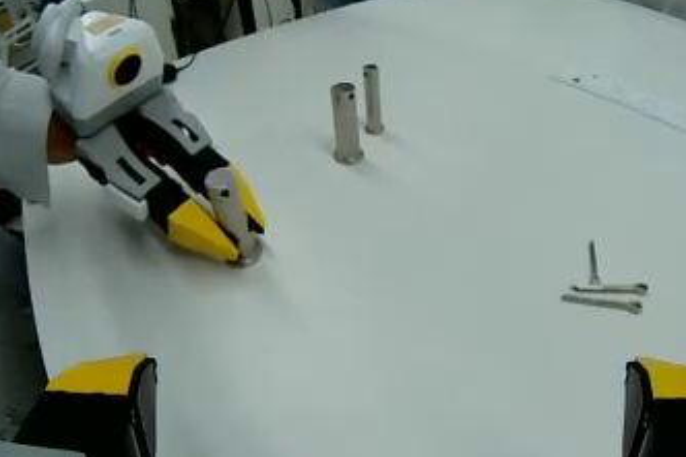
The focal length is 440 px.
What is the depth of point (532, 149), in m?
0.364
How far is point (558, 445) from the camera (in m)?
0.162
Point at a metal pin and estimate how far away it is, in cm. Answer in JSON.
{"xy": [348, 151], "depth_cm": 35.7}
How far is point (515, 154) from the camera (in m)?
0.359
